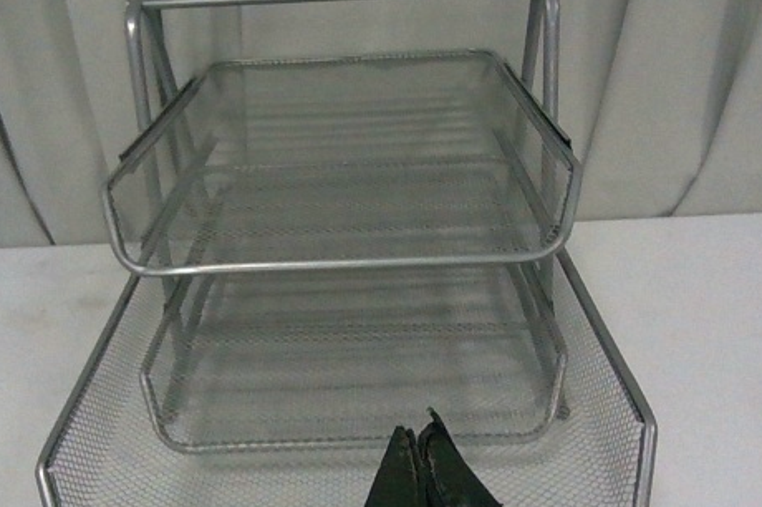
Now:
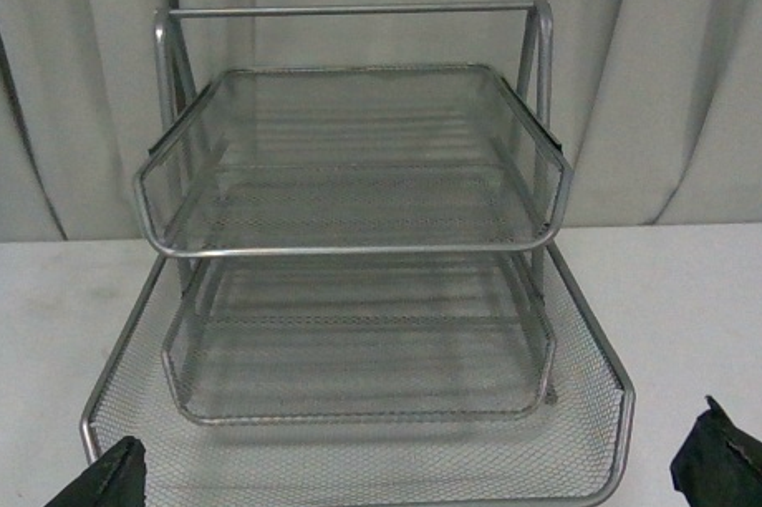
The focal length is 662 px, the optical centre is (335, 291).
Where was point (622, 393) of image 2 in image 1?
[642, 426]
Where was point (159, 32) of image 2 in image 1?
[132, 25]
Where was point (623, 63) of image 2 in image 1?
[636, 46]
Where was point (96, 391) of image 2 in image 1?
[54, 432]
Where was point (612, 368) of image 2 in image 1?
[630, 397]
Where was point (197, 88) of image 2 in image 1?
[179, 84]
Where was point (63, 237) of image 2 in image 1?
[50, 242]
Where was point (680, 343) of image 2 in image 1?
[701, 348]
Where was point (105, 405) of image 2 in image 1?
[63, 447]
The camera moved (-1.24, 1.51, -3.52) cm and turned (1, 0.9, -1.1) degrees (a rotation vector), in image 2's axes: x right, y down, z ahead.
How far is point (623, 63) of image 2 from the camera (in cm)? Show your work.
Same point in image 1: (636, 46)
Lens distortion: small
With the camera's turn undone = (636, 46) rotated by (-1, -0.9, 1.1) degrees = (626, 66)
Shift in x = 626 - 623 = 3 px, too small to triangulate
Estimated depth ~ 61.3 cm
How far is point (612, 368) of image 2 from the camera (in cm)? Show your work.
Same point in image 1: (630, 397)
Lens distortion: small
With the camera's turn undone = (630, 397) rotated by (-1, -0.9, 1.1) degrees = (616, 414)
Shift in y = 414 - 368 = 46 px
Pixels from centre = 414 - 291 = 123 px
Depth = (focal length * move down - pixels from centre * move ahead) / shift = (662 * 1.51 - 123 * (-3.52)) / 46 = (999.62 - (-432.96)) / 46 = 1432.58 / 46 = 31.1 cm
